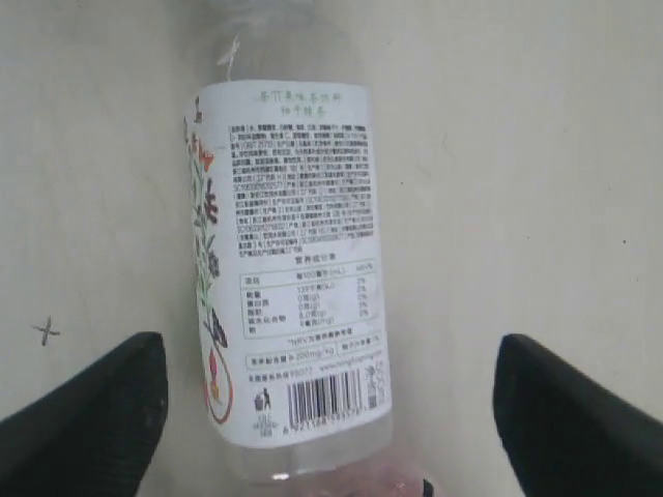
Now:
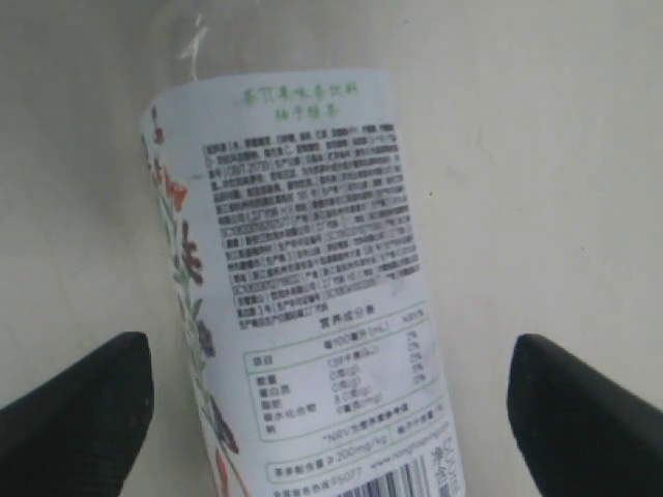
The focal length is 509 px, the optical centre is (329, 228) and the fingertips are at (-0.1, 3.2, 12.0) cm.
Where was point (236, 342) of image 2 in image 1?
[235, 266]
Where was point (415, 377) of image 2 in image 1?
[360, 311]
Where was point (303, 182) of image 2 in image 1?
[294, 159]
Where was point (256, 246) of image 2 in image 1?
[257, 200]
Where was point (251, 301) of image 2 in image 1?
[249, 238]
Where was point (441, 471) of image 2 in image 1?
[372, 384]
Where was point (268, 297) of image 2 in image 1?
[261, 236]
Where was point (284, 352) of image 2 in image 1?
[268, 276]
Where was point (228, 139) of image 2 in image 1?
[246, 123]
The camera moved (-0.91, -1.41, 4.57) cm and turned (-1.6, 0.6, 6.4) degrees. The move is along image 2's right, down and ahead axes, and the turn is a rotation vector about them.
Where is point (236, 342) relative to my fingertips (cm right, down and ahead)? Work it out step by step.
Same point in image 1: (235, 266)
Lens distortion: small
Corrected for the turn = (235, 266) rotated by (1.6, -0.6, -6.4) degrees = (234, 262)
Disparity in y = 262 - 342 = -80 px
Pixels from centre = 262 - 228 = 34 px
Depth = (focal length × move down - pixels from centre × move ahead) / disparity = (509 × (-1.41) - 34 × 4.57) / (-80) = (-717.69 - 155.38) / (-80) = -873.07 / (-80) = 10.9 cm
Right of the camera = (x - centre x) × depth / focal length = (236 - 329) × 10.9 / 509 = -2.0 cm
Down from the camera = (y - centre y) × depth / focal length = (342 - 228) × 10.9 / 509 = 2.4 cm
From the fingertips = (right, down, depth) - fingertips = (-2.0, 2.4, 10.9) - (-0.1, 3.2, 12.0) = (-1.9, -0.8, -1.1) cm
Would closing now pinch that exact spot? maybe
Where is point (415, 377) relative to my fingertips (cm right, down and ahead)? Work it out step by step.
Same point in image 1: (360, 311)
Lens distortion: small
Corrected for the turn = (360, 311) rotated by (1.6, -0.6, -6.4) degrees = (363, 293)
Disparity in y = 293 - 377 = -84 px
Pixels from centre = 293 - 228 = 65 px
Depth = (focal length × move down - pixels from centre × move ahead) / disparity = (509 × (-1.41) - 65 × 4.57) / (-84) = (-717.69 - 297.05) / (-84) = -1014.74 / (-84) = 12.1 cm
Right of the camera = (x - centre x) × depth / focal length = (415 - 329) × 12.1 / 509 = 2.0 cm
Down from the camera = (y - centre y) × depth / focal length = (377 - 228) × 12.1 / 509 = 3.5 cm
From the fingertips = (right, down, depth) - fingertips = (2.0, 3.5, 12.1) - (-0.1, 3.2, 12.0) = (2.1, 0.3, 0.1) cm
Would closing now pinch that exact spot? maybe
